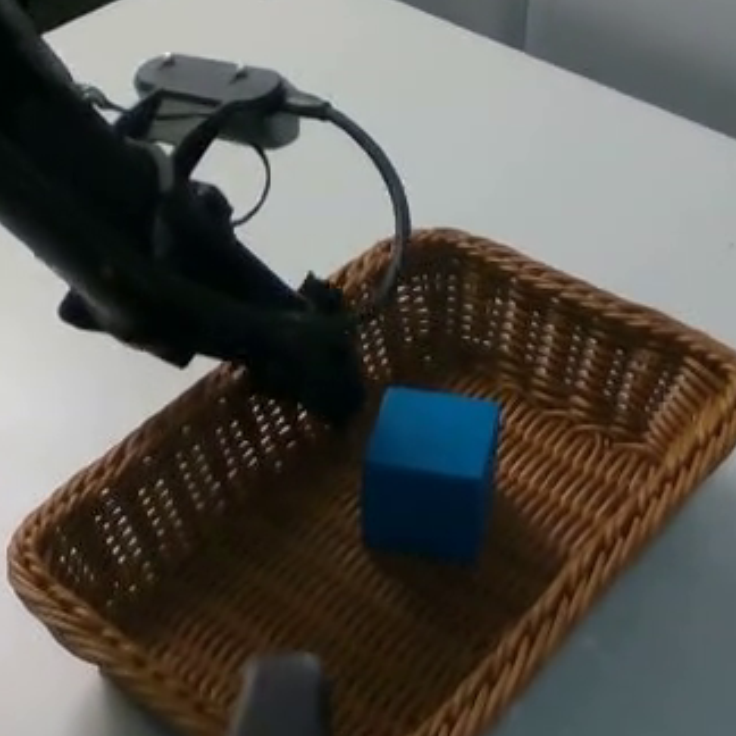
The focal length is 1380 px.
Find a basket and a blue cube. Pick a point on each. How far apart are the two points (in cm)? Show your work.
Basket: pixel (201, 553), depth: about 61.7 cm
Blue cube: pixel (428, 480), depth: about 57.7 cm
Difference in the image plane: about 10.2 cm
Depth difference = 61.7 - 57.7 = 4.0 cm
Straight-line distance = sqrt(difference in the image plane^2 + depth difference^2) = sqrt(10.2^2 + 4.0^2) = 11.0 cm
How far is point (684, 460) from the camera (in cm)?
56.7
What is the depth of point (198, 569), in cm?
61.1
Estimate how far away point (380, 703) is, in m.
0.554
